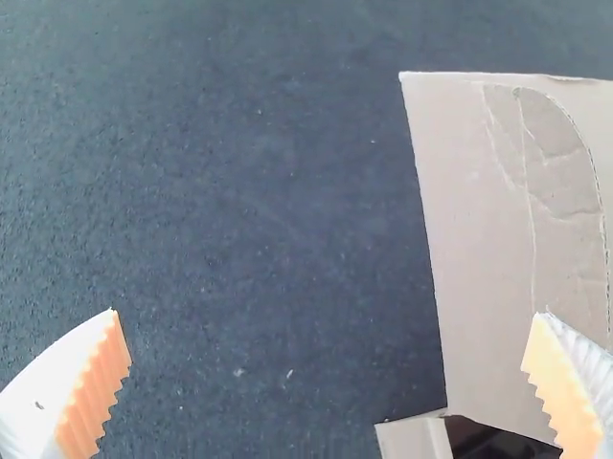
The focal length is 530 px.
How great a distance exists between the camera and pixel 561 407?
101mm

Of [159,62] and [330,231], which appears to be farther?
[159,62]

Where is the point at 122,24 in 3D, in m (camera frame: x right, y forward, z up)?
(-0.158, 0.341, 0.163)

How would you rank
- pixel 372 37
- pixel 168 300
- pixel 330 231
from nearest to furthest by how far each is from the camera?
pixel 168 300 → pixel 330 231 → pixel 372 37

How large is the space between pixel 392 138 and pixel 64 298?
224 mm

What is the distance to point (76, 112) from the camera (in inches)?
11.98

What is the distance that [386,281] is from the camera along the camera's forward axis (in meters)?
0.293

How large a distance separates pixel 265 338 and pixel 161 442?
0.080 meters

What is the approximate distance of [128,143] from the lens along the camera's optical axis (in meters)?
0.301

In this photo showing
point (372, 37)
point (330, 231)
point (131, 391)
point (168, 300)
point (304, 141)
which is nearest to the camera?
point (131, 391)

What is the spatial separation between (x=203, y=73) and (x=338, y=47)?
9.9 cm

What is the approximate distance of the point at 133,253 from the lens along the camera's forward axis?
0.275 m

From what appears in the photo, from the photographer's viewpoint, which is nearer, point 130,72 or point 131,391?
point 131,391

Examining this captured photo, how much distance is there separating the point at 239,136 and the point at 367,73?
104 millimetres

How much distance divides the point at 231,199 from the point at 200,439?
0.446 feet

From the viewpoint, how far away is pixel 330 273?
0.290 m

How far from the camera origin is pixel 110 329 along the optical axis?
115 mm

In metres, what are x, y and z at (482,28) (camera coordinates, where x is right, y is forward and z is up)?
(0.129, 0.399, 0.179)

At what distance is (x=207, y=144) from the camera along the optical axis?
31.0cm

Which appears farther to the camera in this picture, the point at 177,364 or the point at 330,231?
the point at 330,231

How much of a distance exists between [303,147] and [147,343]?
0.149 meters

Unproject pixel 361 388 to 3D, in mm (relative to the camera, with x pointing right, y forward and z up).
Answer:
(16, 267, -78)

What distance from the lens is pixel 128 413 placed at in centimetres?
24.0
